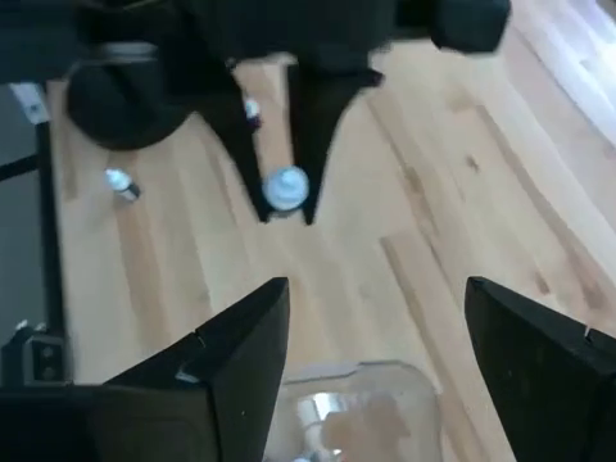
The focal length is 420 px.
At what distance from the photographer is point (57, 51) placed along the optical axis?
130mm

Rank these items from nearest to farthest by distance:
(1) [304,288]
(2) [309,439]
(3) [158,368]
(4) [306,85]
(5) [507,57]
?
(3) [158,368]
(4) [306,85]
(2) [309,439]
(1) [304,288]
(5) [507,57]

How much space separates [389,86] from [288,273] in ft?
0.838

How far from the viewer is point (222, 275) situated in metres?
0.428

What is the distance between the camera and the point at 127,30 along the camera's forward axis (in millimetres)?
151

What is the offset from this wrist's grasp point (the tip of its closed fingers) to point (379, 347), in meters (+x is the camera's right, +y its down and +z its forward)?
(0.045, 0.088, 0.269)

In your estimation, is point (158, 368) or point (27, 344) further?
point (27, 344)

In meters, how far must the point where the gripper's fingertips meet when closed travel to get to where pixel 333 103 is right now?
0.089

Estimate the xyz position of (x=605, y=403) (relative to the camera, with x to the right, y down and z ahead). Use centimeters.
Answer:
(4.4, 2.5, 5.7)

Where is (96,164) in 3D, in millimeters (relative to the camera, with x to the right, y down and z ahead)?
(-243, -77, 506)

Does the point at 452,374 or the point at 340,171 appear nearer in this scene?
the point at 452,374

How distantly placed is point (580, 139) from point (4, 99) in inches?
81.03

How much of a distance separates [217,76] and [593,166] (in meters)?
0.424

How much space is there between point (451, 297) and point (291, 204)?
10.13 inches

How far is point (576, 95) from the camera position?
447 millimetres

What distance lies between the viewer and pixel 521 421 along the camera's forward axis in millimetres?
80

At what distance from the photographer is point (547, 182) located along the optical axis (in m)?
0.412

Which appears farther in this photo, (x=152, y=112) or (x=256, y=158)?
(x=152, y=112)

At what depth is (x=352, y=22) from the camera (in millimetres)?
101

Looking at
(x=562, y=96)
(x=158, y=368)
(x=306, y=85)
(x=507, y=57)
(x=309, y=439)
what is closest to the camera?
(x=158, y=368)

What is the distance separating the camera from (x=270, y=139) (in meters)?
0.485

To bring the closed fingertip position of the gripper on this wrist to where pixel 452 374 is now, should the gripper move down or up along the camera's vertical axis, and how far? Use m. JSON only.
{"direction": "down", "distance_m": 0.108}

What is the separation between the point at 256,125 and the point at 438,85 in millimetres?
220

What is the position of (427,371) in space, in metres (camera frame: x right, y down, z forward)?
(0.107, 0.124, 0.362)

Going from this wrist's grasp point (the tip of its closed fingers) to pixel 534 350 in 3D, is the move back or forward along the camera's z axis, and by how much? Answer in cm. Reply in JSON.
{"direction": "back", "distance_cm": 3.3}

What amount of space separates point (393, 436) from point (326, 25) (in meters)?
0.339

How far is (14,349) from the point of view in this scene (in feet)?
1.230
